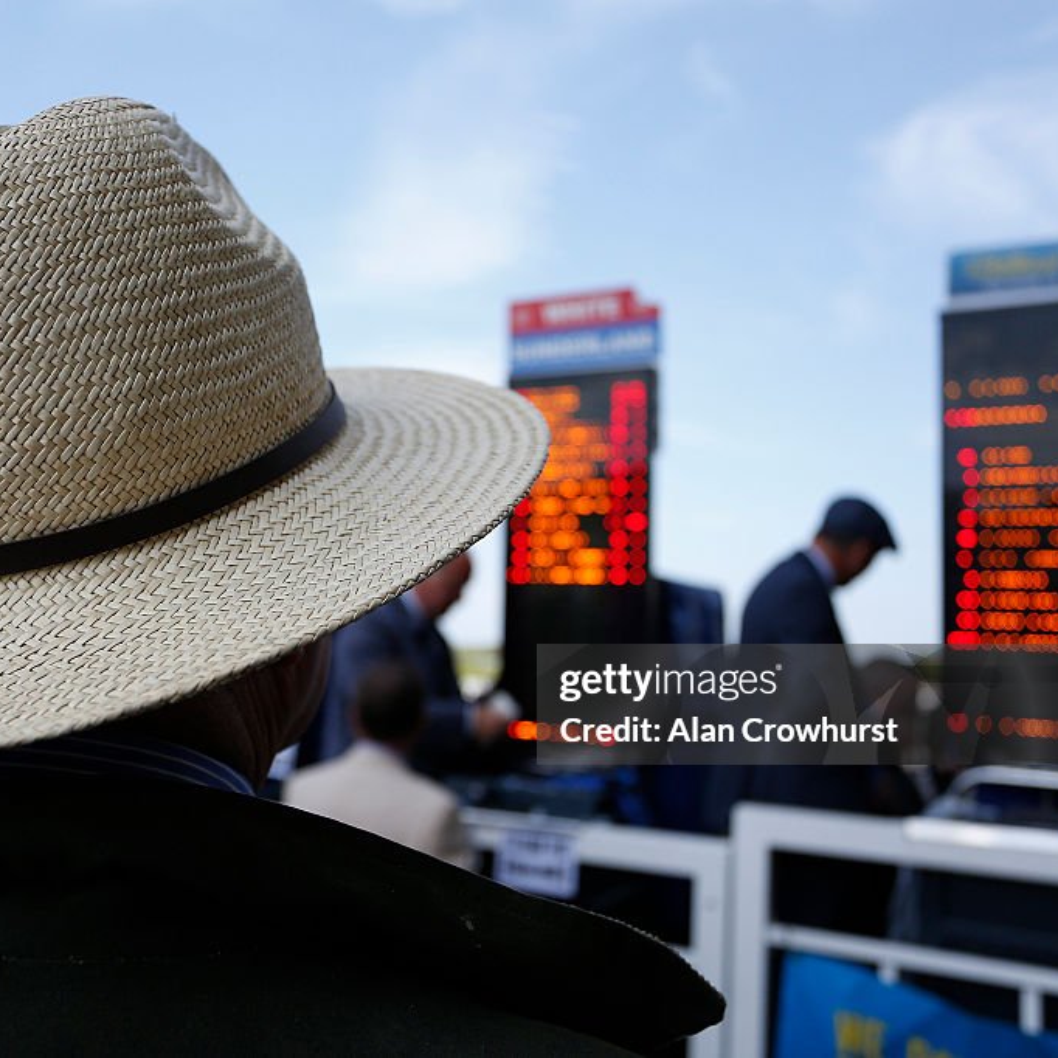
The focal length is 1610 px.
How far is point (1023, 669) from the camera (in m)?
4.119
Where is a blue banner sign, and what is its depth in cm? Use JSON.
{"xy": [1051, 264], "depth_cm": 409.8}
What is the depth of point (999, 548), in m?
4.119
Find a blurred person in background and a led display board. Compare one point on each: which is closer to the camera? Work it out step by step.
Blurred person in background: pixel (826, 785), depth ≈ 386.0 cm
Led display board: pixel (582, 478), depth ≈ 491.4 cm
Compare the depths: 386.0 < 491.4
Closer to the camera: blurred person in background
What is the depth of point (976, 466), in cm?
417.5
